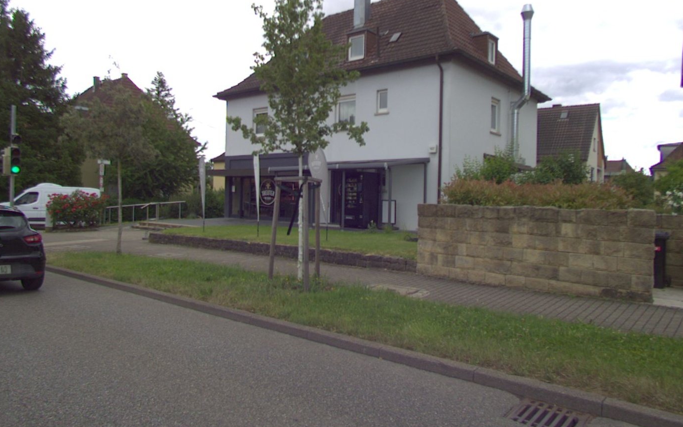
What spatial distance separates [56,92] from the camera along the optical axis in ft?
100

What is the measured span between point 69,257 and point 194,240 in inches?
137

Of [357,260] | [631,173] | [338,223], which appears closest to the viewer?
[357,260]

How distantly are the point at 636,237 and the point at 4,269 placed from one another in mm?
9440

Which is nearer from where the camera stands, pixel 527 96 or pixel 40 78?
pixel 527 96

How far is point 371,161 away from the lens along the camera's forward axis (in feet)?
65.6

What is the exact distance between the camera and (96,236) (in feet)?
63.3

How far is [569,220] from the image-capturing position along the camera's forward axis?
8048mm

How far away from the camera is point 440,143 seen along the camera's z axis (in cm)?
1806

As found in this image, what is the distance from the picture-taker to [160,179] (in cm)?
3544

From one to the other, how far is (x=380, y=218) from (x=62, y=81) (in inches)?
937

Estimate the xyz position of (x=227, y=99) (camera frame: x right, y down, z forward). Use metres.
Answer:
(-5.96, -5.81, 25.47)

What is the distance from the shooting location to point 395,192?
19.4m

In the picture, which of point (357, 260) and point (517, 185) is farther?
point (517, 185)

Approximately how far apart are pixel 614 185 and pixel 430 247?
3.81 metres

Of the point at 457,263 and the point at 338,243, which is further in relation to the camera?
the point at 338,243

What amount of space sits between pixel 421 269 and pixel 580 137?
36172 mm

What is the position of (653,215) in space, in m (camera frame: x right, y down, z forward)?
(4.42, 0.02, 7.37)

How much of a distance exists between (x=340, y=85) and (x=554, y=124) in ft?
129

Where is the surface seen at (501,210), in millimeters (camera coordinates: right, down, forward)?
(2731, -56, 8708)

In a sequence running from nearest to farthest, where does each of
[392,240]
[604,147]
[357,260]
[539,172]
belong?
1. [357,260]
2. [392,240]
3. [539,172]
4. [604,147]

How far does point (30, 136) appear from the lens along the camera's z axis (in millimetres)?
28902

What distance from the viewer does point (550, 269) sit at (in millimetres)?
8285
